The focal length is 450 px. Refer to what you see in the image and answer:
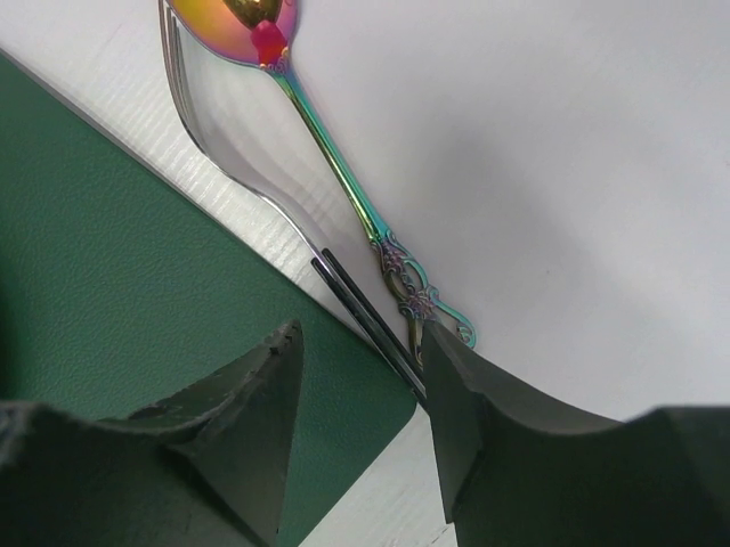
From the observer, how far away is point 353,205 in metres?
0.170

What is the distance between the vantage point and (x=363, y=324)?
0.563ft

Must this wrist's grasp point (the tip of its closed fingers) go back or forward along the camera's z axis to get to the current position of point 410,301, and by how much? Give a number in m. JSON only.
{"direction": "forward", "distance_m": 0.023}

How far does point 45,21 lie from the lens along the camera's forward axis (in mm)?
166

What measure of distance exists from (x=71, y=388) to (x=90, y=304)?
3.7 cm

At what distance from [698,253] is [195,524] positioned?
19.1 centimetres

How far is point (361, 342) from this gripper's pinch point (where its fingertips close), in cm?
2.9

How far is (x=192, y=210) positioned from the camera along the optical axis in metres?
0.172

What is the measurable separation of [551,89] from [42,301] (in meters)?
0.217

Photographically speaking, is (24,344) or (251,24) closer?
(251,24)

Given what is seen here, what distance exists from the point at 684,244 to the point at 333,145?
0.140 m

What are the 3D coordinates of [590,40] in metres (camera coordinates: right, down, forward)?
(0.082, -0.087, 0.161)

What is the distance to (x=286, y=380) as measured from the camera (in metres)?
0.117

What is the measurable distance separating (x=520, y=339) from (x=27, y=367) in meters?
0.203

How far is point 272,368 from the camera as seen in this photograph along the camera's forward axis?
10.0 cm

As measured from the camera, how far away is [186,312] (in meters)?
0.178

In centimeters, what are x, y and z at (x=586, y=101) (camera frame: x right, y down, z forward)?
(8.2, -6.5, 16.4)

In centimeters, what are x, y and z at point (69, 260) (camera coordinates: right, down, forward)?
(-12.0, -0.7, 17.7)

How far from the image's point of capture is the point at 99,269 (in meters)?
0.177

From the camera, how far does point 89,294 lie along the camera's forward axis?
0.178 m

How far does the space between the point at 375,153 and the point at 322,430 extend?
113 mm

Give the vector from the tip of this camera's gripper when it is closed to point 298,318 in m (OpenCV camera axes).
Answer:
(-0.026, -0.001, 0.027)

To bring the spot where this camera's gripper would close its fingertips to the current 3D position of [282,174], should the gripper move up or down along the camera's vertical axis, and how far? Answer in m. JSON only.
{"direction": "up", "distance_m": 0.057}
